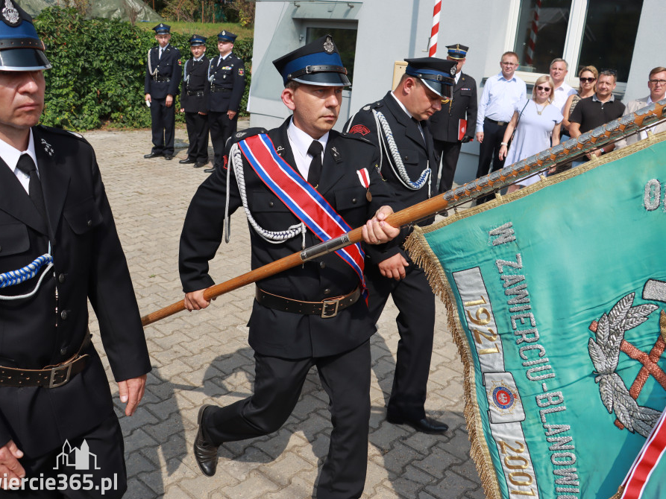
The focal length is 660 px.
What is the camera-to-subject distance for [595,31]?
929 centimetres

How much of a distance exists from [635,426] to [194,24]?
27291 millimetres

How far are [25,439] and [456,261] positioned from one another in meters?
1.58

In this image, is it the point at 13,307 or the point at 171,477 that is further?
the point at 171,477

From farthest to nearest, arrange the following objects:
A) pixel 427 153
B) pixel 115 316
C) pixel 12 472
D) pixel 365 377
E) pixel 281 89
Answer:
1. pixel 281 89
2. pixel 427 153
3. pixel 365 377
4. pixel 115 316
5. pixel 12 472

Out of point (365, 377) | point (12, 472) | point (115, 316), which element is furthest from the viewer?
point (365, 377)

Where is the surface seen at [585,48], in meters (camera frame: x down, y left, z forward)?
(-2.86, -3.60, 9.43)

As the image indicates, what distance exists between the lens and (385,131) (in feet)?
13.0

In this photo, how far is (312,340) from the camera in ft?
9.81

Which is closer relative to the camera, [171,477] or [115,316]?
[115,316]

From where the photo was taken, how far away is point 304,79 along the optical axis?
2.97 metres

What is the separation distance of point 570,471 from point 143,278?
4772mm

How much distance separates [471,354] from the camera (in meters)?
2.37

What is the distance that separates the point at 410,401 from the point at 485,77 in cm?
703

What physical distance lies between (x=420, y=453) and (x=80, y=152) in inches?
96.8

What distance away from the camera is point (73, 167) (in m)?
2.37

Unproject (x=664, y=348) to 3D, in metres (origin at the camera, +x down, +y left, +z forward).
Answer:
(0.29, -0.98, 1.97)

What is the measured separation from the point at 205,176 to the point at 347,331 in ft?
26.9

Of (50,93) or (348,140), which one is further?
(50,93)

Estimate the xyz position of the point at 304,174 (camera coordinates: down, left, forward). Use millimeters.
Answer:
(-348, 132, 3088)

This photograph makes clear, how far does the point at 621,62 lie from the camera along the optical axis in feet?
30.0

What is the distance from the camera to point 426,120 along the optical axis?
4262mm

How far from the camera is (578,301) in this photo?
6.83ft
